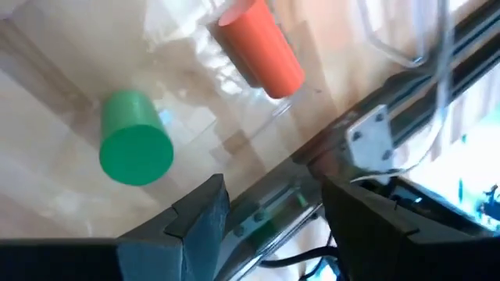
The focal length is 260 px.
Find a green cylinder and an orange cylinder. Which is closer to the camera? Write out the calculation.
Green cylinder: pixel (136, 153), depth ≈ 10.9 cm
Orange cylinder: pixel (251, 30), depth ≈ 14.9 cm
Compare the depths: 10.9 < 14.9
Closer to the camera: green cylinder
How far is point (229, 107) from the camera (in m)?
0.193
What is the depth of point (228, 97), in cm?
19.0
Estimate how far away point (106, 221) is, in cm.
18.7
